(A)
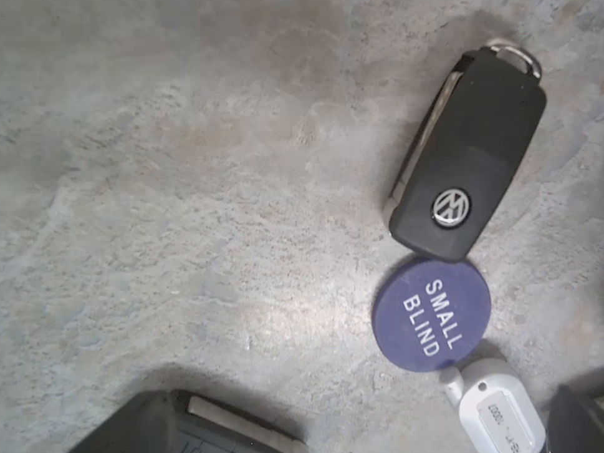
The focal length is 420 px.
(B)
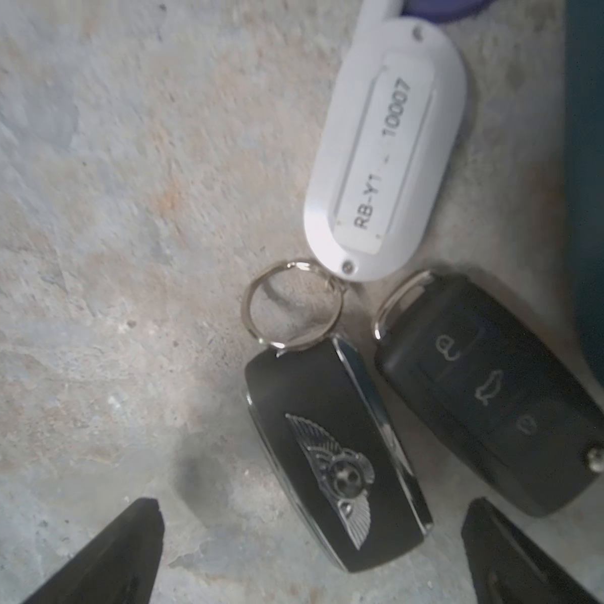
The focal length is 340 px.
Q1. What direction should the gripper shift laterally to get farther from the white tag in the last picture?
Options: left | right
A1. left

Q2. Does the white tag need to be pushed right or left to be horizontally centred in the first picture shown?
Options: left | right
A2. left

